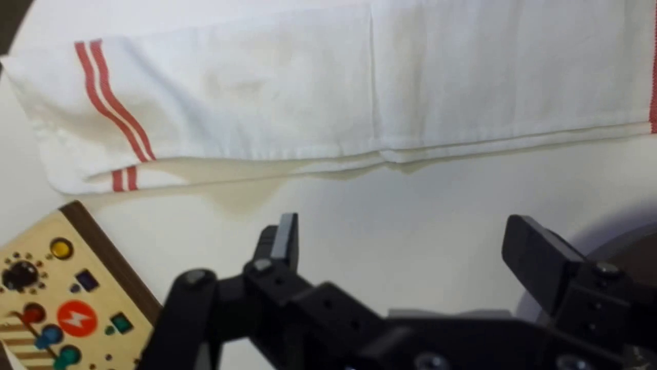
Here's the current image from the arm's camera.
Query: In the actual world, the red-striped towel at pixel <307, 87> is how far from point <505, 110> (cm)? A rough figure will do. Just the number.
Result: 18
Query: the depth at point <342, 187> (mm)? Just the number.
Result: 370
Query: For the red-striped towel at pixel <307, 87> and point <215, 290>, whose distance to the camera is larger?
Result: red-striped towel at pixel <307, 87>
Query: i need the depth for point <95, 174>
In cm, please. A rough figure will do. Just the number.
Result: 38
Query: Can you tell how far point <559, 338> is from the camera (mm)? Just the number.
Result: 78
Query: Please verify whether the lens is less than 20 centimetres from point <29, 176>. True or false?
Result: false
